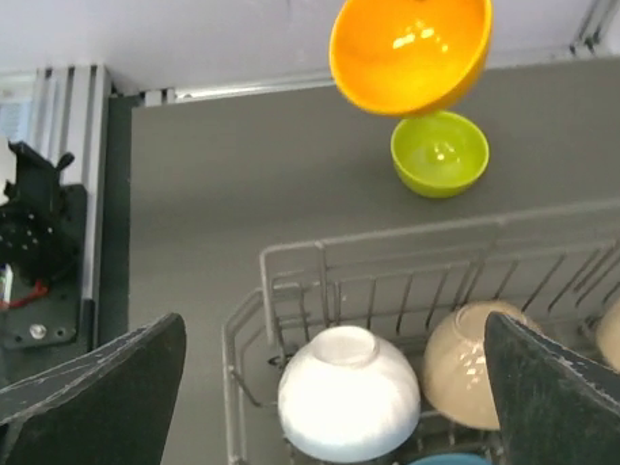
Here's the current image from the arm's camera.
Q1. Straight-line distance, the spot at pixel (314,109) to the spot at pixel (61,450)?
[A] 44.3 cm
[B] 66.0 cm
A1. [B]

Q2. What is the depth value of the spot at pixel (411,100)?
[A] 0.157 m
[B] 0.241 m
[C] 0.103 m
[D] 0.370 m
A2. [D]

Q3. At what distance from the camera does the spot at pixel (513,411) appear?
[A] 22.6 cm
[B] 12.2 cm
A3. [B]

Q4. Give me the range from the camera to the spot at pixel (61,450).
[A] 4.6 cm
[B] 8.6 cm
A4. [B]

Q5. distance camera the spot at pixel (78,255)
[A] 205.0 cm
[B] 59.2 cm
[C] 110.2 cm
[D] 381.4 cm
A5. [B]

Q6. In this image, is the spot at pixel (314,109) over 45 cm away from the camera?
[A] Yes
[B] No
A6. [A]

